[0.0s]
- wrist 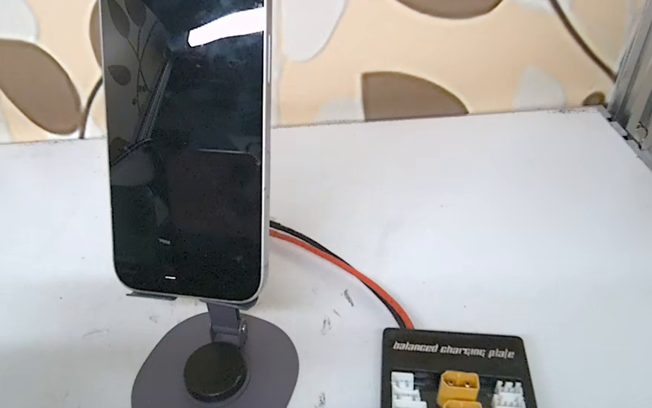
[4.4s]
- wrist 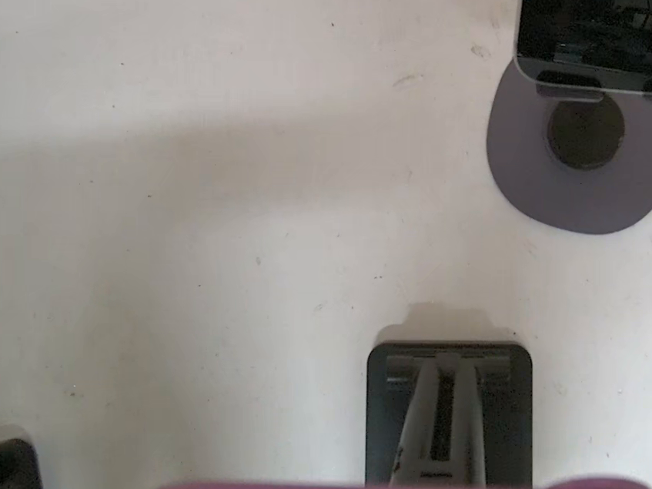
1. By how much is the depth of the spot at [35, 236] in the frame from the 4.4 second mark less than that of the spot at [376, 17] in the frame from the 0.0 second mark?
6.7 in
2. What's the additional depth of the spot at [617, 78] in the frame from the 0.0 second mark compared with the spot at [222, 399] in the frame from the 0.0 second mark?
Roughly 9.7 in
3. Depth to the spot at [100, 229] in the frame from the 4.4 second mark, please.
Roughly 10.4 in
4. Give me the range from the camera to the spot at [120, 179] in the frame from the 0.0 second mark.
Roughly 8.3 in
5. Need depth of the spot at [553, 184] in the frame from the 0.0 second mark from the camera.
Roughly 14.7 in
